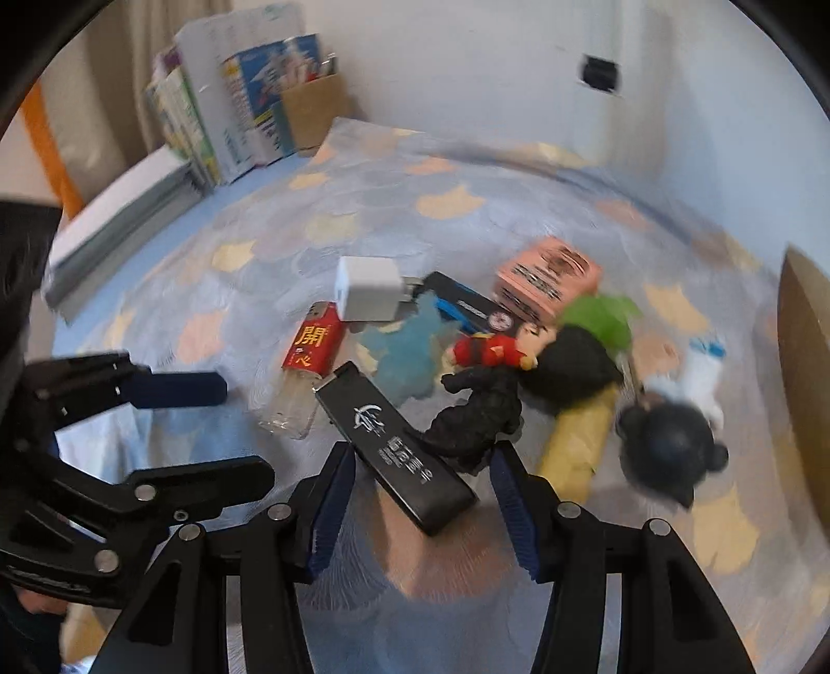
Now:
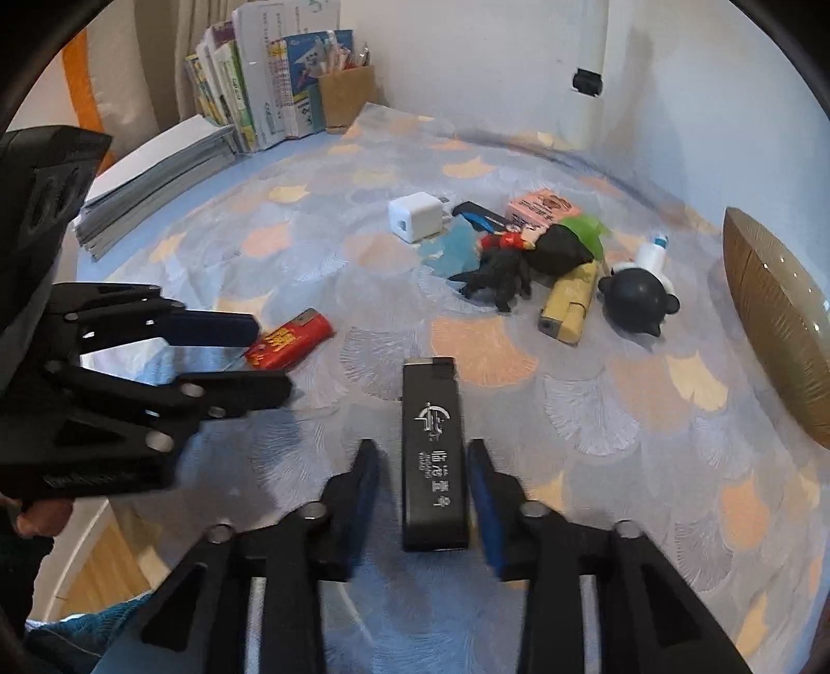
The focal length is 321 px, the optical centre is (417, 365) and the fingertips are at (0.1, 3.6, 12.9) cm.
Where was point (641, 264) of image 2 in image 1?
[687, 388]
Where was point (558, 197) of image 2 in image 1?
[570, 250]
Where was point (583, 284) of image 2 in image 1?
[597, 417]
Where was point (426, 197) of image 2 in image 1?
[379, 267]
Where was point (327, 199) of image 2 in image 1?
[268, 271]
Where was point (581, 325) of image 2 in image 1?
[587, 490]
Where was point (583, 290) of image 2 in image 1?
[596, 433]
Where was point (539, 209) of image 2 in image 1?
[542, 280]
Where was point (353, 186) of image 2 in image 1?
[304, 245]
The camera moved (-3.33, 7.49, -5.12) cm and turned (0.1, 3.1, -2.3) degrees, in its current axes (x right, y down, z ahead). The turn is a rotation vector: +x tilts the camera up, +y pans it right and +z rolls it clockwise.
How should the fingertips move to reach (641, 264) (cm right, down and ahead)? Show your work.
In image 1: (687, 388)
Lens distortion: too large to triangulate
Depth by eye: about 15.1 cm
Right of the camera: about 13.5 cm
Down from the camera: about -6.1 cm
Offset = (right, down, depth) - fingertips = (13.5, -6.1, 15.1) - (0.1, 3.6, 12.9) = (13.4, -9.7, 2.2) cm
Between the fingers? no
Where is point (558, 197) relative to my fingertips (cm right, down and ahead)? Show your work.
In image 1: (570, 250)
Lens distortion: too large to triangulate
Depth by eye: about 21.7 cm
Right of the camera: about 11.6 cm
Down from the camera: about -13.7 cm
Offset = (right, down, depth) - fingertips = (11.6, -13.7, 21.7) - (0.1, 3.6, 12.9) = (11.5, -17.3, 8.8) cm
Between the fingers? no
